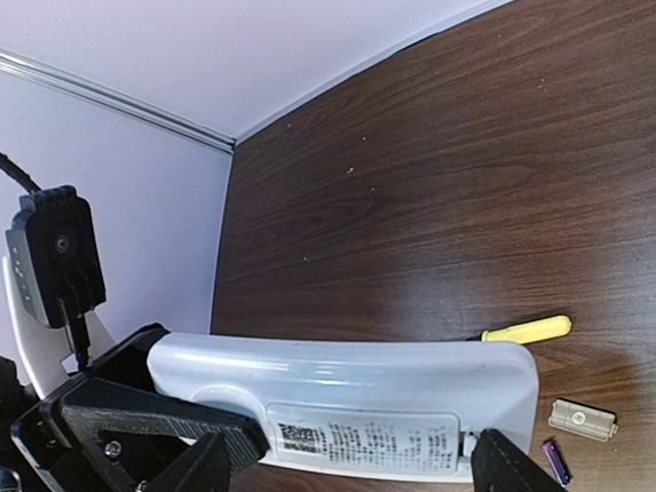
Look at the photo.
The camera sees the spot at (x=200, y=244) at a depth of 80.7 centimetres.
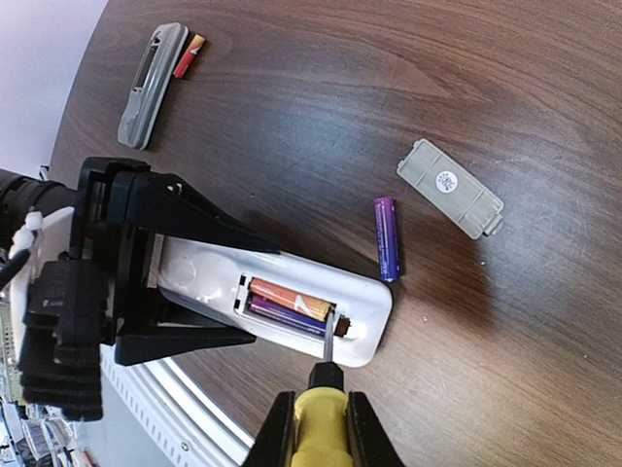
The camera sees the spot at (x=570, y=280) at a depth of 12.8 centimetres.
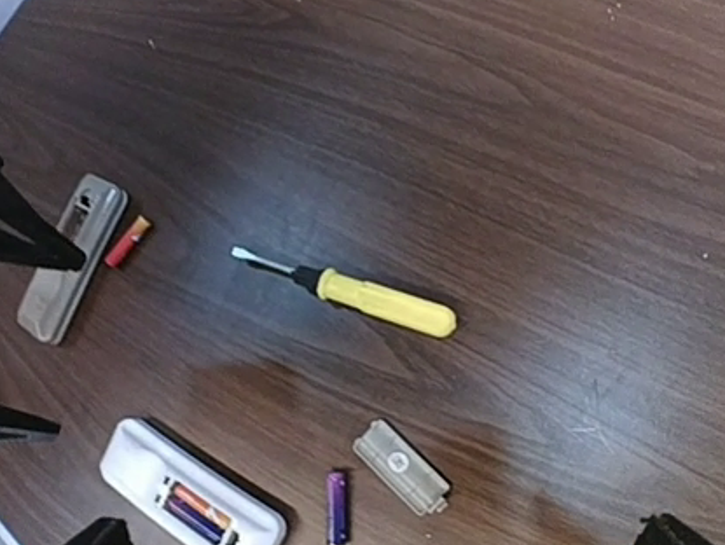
The camera sees the spot at (x=30, y=262) at a depth of 26.8 centimetres.
